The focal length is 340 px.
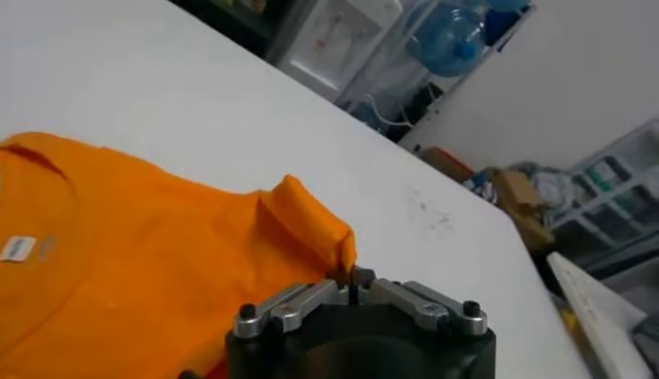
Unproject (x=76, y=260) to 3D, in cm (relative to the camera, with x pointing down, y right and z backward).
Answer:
(4.5, -17.0, -22.2)

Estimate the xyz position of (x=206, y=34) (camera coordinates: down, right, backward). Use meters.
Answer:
(-0.233, -0.186, -0.495)

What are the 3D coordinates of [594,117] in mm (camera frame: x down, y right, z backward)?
(-456, 1603, -2048)

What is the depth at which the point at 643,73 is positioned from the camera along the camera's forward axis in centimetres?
184.5

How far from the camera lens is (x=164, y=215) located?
0.936ft

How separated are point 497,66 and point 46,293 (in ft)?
6.827

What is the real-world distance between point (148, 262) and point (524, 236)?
227.0 cm

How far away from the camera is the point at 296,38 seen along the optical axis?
4.461ft

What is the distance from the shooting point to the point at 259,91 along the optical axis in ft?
1.613

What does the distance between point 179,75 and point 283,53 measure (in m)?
1.126

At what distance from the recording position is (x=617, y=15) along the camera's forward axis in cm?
164.3

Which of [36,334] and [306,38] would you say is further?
[306,38]

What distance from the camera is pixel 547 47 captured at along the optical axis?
1.757 m

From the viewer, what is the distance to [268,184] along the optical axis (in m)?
0.384

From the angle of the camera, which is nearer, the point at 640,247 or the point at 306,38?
the point at 306,38

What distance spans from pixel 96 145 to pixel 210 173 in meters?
0.099

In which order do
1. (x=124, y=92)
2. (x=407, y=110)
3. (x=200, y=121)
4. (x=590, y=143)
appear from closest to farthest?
1. (x=124, y=92)
2. (x=200, y=121)
3. (x=407, y=110)
4. (x=590, y=143)

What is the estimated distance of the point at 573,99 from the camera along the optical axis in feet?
6.431

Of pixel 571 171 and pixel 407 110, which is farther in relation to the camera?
pixel 571 171

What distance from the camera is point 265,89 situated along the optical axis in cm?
50.3

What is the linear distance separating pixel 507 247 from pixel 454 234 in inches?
7.11

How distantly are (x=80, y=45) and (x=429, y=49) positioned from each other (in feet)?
4.301

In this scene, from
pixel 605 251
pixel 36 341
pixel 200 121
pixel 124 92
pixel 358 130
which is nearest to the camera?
pixel 36 341
